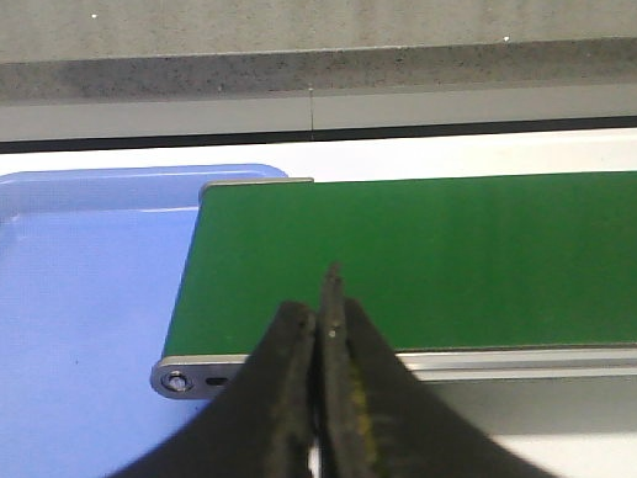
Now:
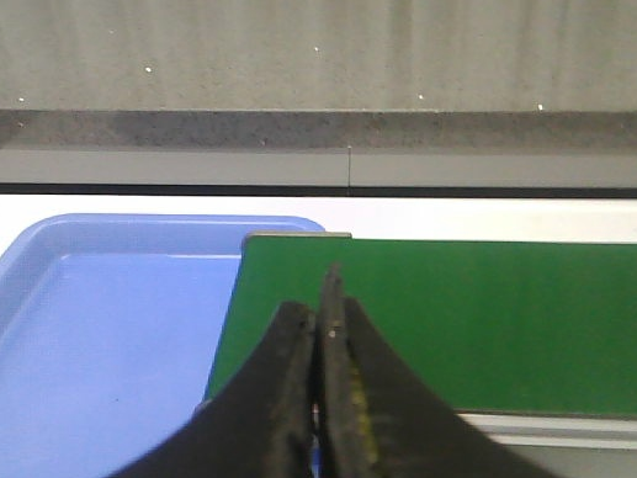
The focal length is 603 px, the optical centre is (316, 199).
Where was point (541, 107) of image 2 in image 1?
[507, 39]
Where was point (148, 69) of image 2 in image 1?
[94, 15]
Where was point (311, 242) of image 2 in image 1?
[272, 189]
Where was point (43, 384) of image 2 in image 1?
out of view
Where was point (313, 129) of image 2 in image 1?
[272, 72]
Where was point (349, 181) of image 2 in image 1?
[311, 125]
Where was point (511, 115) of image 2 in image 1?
[477, 48]
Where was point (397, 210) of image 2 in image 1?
[363, 153]
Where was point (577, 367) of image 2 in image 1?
[545, 300]
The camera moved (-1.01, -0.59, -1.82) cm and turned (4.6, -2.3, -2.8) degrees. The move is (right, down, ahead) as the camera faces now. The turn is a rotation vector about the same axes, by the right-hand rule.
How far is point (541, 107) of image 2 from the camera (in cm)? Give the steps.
Same point in image 1: (507, 39)
Lens distortion: small
With the camera's turn undone = (507, 39) rotated by (-4.6, 2.3, 2.8) degrees = (537, 98)
Shift in y = 98 - 107 = -9 px, too small to triangulate
Depth ≈ 56.0 cm
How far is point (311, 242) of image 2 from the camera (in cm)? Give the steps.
Same point in image 1: (272, 189)
Lens distortion: small
With the camera's turn undone = (272, 189) rotated by (-4.6, 2.3, 2.8) degrees = (296, 236)
Shift in x = 296 - 311 = -15 px
Pixels from centre = 296 - 316 = -20 px
Depth = (focal length × move right - pixels from centre × move ahead) / shift = (603 × (-1.01) - (-20) × (-1.82)) / (-15) = (-609.03 - 36.4) / (-15) = -645.43 / (-15) = 43.0 cm
